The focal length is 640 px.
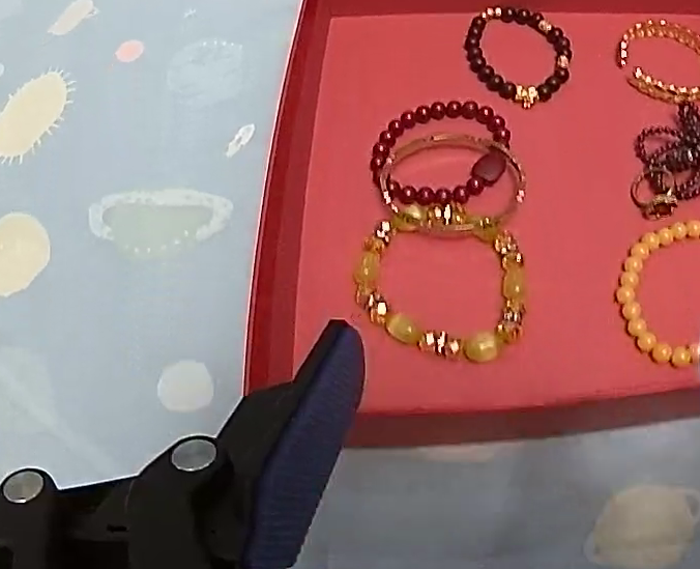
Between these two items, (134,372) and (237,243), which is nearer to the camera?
(134,372)

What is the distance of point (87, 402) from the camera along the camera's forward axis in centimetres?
25.0

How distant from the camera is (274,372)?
21.8 cm

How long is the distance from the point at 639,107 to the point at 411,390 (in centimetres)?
18.1

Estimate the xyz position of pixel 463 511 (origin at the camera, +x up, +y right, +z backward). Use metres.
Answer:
(-0.080, 0.035, -0.212)

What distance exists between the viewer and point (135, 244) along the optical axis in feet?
0.929

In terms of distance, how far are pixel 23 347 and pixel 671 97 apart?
335 mm

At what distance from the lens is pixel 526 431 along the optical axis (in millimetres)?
205

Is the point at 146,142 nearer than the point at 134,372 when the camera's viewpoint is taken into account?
No

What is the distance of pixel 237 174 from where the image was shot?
0.295m

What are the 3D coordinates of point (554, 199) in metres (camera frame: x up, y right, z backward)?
(0.036, 0.089, -0.265)

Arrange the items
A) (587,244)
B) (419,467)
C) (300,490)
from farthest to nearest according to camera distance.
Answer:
(587,244), (419,467), (300,490)

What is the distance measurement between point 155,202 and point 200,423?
0.358ft

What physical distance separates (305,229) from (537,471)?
136mm

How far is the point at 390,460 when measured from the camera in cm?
22.4

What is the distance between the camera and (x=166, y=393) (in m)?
0.248

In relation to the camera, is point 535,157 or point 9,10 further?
point 9,10

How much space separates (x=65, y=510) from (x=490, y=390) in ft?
0.569

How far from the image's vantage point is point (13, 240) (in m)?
0.294

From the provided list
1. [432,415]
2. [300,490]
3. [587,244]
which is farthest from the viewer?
[587,244]

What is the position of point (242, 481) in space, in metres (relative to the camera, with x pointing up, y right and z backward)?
(-0.027, -0.016, -0.085)

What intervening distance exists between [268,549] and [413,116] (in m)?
0.245

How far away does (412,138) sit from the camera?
293 mm
